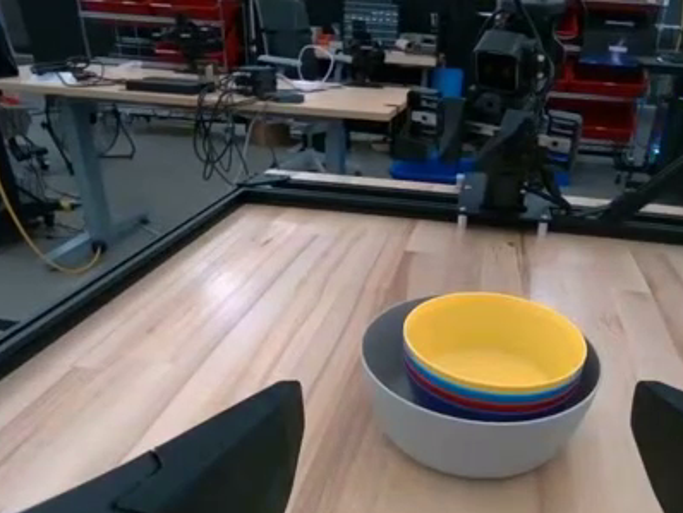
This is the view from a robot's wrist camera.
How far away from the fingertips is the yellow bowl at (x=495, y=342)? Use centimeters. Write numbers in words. thirty-one centimetres
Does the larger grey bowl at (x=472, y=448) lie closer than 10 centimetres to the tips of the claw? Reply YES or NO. NO
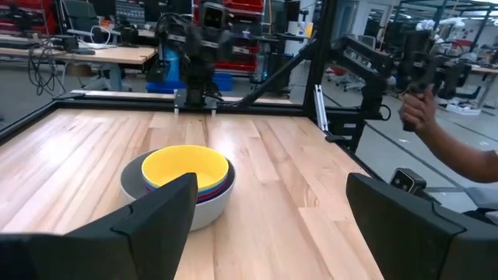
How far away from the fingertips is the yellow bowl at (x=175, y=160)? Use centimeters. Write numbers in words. thirty-one centimetres
